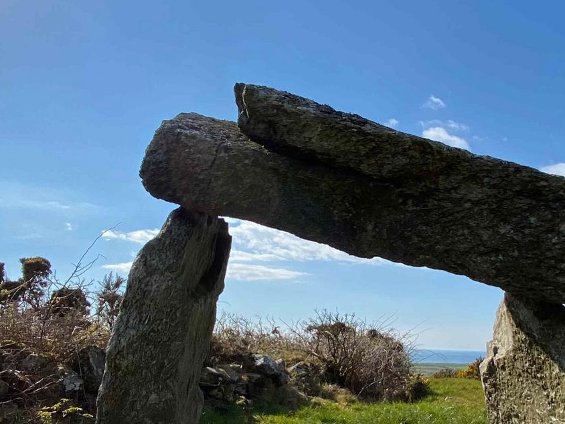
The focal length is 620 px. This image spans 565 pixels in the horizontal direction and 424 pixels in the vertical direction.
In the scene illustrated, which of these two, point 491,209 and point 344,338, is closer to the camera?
point 491,209

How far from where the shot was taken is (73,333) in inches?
440

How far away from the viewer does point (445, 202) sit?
21.8 feet

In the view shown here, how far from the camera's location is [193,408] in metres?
7.32

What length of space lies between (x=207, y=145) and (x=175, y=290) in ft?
5.43

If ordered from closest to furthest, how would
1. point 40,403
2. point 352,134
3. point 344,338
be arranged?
point 352,134 → point 40,403 → point 344,338

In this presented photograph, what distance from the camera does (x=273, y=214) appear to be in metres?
6.83

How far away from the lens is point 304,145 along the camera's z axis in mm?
6499

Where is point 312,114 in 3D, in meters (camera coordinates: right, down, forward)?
(0.33, -0.98, 6.36)

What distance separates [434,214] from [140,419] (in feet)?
13.0

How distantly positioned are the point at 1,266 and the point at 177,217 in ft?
35.5

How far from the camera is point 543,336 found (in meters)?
7.22

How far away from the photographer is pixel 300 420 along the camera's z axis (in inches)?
449

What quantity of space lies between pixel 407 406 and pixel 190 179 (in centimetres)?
876

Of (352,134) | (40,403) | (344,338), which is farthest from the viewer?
(344,338)

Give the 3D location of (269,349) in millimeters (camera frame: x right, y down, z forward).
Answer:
(-330, 3985, 17544)

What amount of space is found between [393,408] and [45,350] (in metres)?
6.96

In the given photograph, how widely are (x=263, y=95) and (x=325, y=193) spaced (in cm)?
122

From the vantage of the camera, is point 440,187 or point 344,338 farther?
point 344,338

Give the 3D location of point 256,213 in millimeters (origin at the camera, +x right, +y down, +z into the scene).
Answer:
(-259, 30, 6840)

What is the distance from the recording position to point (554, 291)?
685cm

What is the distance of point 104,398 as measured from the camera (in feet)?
22.7

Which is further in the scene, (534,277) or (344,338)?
(344,338)
